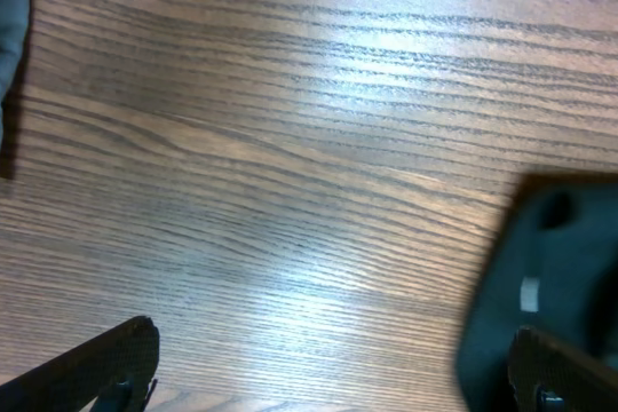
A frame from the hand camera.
The approach-axis offset between the TCP and the black garment located at <599, 251> is 11.9 centimetres.
The horizontal offset in the image from the tool tip to the black garment located at <599, 251> is 16.0 centimetres to the right.
